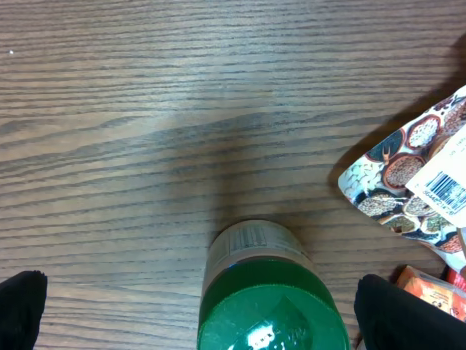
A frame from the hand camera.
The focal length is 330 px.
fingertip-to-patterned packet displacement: 11.8cm right, 0.4cm up and 8.1cm forward
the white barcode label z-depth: 16.4cm
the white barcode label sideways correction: 13.3cm right
